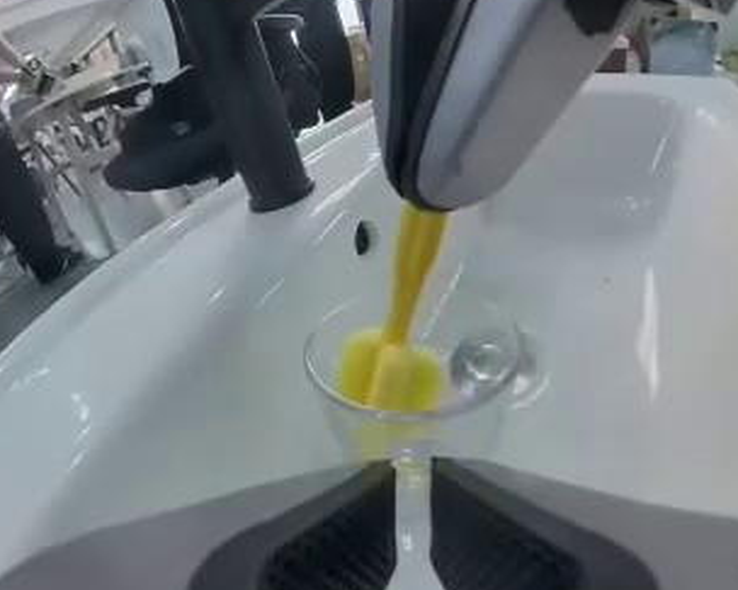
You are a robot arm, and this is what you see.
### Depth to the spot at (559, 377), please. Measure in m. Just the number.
0.220

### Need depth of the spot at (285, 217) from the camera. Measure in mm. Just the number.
212

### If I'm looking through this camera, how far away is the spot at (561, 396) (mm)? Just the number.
210

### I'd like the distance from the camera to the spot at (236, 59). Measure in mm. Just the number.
168

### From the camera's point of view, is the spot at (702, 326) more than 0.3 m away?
no

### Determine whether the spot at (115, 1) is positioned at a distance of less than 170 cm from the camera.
no

